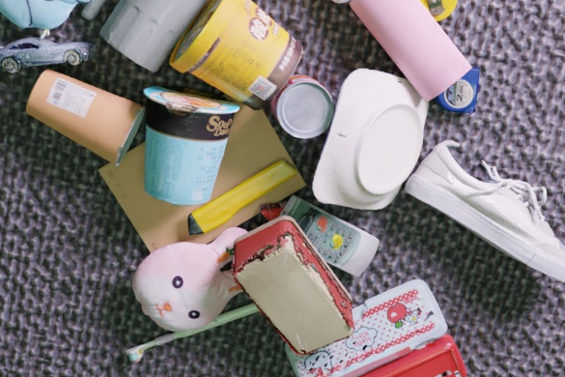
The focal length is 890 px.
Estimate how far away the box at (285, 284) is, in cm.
105.7
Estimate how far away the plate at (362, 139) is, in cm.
103.0
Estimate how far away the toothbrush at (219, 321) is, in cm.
112.7
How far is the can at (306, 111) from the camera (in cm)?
103.0
